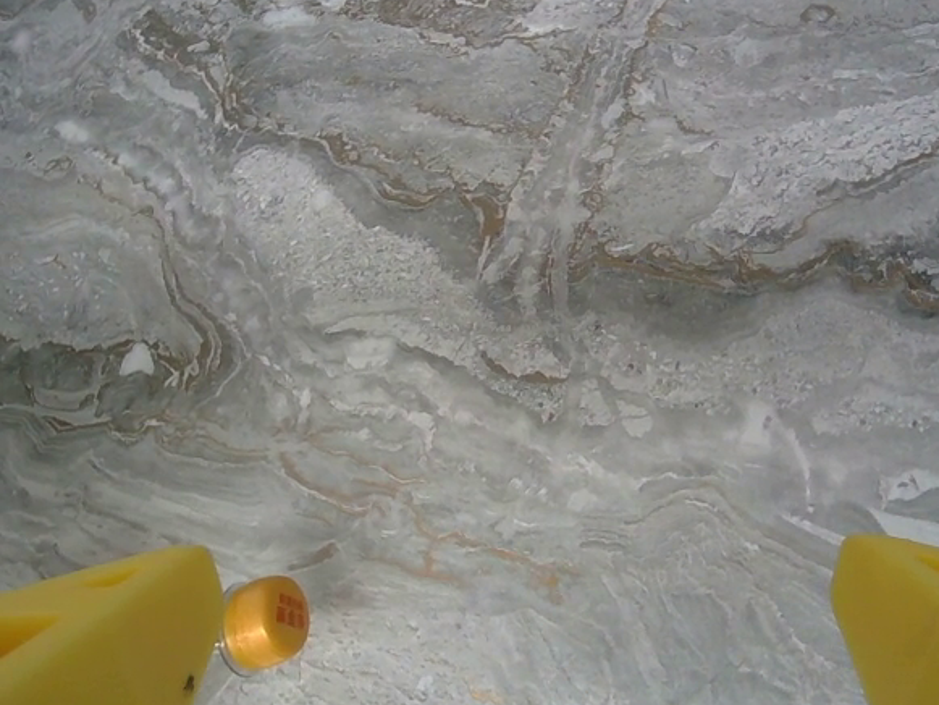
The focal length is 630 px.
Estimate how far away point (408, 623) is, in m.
0.250
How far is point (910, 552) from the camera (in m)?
0.082
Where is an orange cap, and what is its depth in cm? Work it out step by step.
Location: (264, 623)
Endpoints: (265, 578), (265, 668)
Apparent size = 668 − 578 = 90 px
Physical size ≈ 3.0 cm
Depth = focal length × physical size ÷ apparent size = 630 × 3.0 ÷ 90 = 21.0 cm
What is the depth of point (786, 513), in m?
0.229
